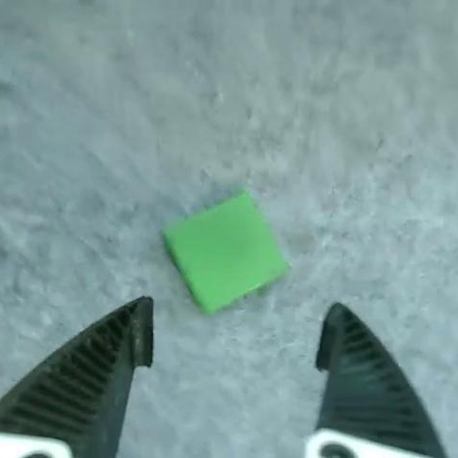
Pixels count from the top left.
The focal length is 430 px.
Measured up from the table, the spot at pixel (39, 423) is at 0.09 metres.
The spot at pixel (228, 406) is 0.00 metres above the table.
